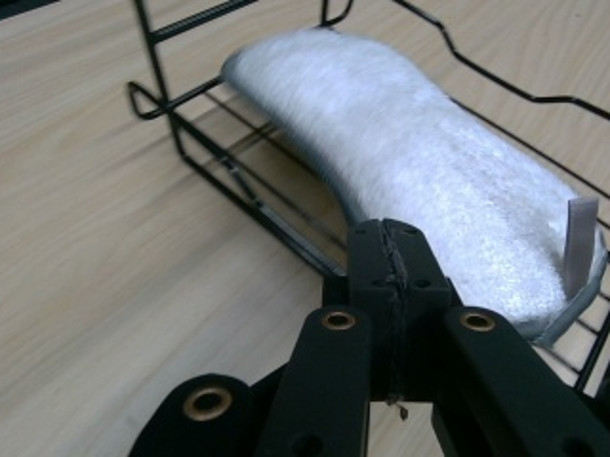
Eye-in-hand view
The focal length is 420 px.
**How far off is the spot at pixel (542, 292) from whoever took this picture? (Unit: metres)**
0.121 metres

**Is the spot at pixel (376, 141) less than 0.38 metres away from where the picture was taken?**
yes

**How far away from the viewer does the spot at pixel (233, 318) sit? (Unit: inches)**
6.7 inches

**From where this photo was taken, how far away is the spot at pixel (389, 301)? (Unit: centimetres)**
7.9 centimetres

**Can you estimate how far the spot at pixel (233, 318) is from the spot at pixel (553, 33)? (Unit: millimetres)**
332 millimetres

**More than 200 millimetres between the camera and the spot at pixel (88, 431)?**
no

